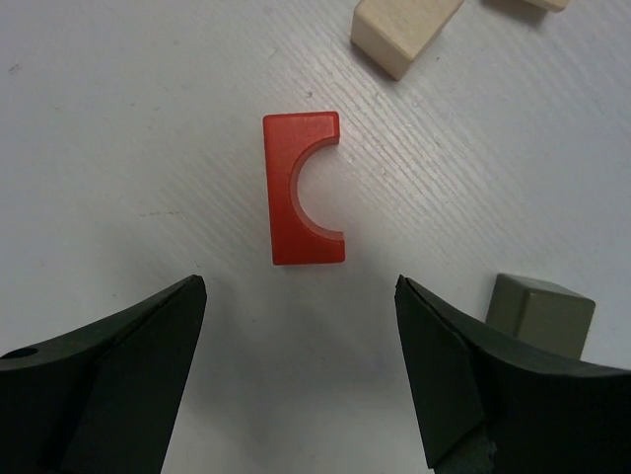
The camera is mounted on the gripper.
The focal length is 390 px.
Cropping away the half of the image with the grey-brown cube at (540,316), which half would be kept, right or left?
Left.
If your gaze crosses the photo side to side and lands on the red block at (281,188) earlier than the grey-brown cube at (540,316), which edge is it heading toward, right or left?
Right.
